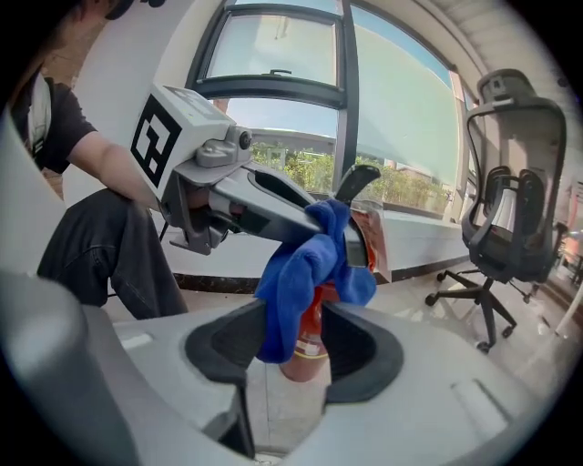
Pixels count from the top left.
Quick one: depth of the spot at pixel (288, 275)? -> 0.087 meters
Quick one: depth of the blue cloth located at (305, 273)? -> 0.087 meters
Quick one: depth of the fire extinguisher located at (309, 344)? -> 0.186 meters
Quick one: depth of the spot at pixel (389, 185)? -> 0.873 meters
Quick one: depth of the spot at pixel (413, 286)? -> 0.659 meters
Quick one: depth of the spot at pixel (396, 242)? -> 0.613 meters
What distance separates the blue cloth located at (305, 273) from the fire extinguisher located at (309, 344)? -> 0.184 meters
Tell me which of the spot at pixel (339, 148) and the spot at pixel (173, 206) is more distant from the lens. -> The spot at pixel (339, 148)
